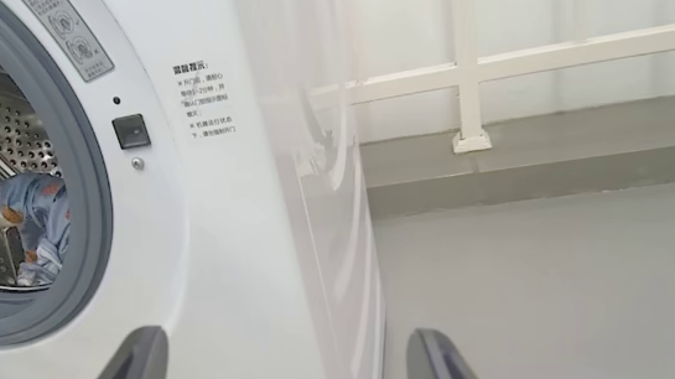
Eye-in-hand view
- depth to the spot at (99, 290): 46.3 centimeters
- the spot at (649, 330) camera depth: 81.7 centimeters
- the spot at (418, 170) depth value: 119.0 centimeters
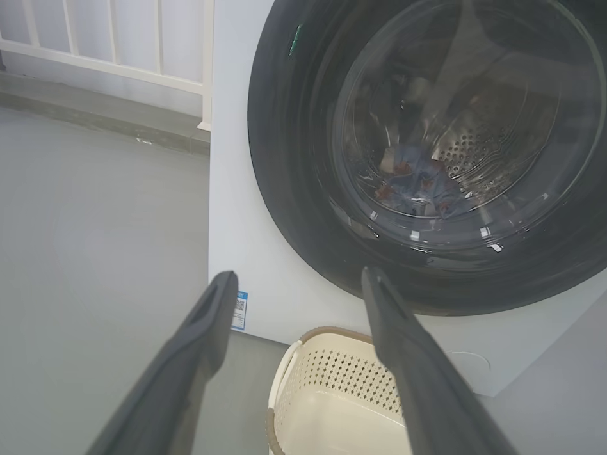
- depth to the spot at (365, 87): 35.6 centimeters
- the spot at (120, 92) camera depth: 121.5 centimeters
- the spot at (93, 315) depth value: 60.8 centimeters
